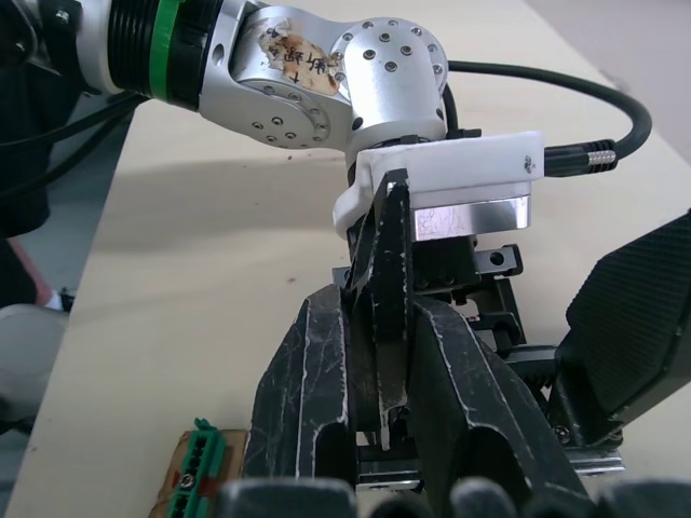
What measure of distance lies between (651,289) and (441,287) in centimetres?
7.5

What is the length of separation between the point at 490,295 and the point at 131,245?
0.185 meters

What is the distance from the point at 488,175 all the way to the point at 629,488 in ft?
0.243

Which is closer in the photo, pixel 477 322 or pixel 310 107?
pixel 477 322

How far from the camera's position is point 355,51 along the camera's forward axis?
179 mm

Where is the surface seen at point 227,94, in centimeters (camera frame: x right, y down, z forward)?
(-5.4, -7.0, 18.6)

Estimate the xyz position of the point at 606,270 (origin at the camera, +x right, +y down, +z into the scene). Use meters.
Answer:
(0.059, 0.004, 0.098)

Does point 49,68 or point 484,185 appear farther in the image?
point 49,68

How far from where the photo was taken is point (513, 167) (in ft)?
0.350

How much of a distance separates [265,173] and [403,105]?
11.6cm

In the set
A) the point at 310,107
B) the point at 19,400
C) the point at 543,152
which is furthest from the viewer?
the point at 19,400

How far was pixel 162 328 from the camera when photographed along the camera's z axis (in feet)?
0.644

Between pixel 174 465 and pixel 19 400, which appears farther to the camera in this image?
pixel 19 400

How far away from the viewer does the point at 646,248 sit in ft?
0.272

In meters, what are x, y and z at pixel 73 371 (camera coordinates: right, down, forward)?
(-0.120, 0.051, 0.184)

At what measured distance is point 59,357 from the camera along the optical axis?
0.188 metres

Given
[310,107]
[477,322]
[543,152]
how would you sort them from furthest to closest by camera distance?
[310,107] → [477,322] → [543,152]

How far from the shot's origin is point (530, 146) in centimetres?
10.6

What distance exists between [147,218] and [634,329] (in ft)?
0.768

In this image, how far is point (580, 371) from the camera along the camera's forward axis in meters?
0.113

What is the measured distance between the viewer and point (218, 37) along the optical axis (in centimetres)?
17.6

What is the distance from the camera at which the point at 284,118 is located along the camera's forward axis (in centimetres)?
19.3

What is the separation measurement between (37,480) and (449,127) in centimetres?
21.6
